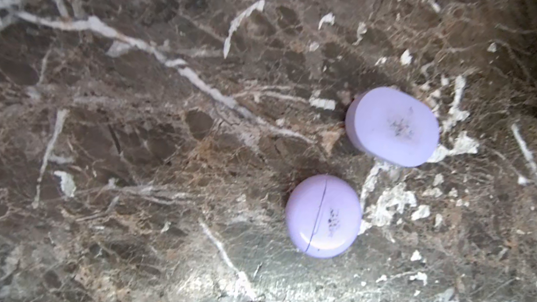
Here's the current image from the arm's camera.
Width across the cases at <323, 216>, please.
4.9 centimetres

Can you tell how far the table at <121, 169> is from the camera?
17.8 centimetres

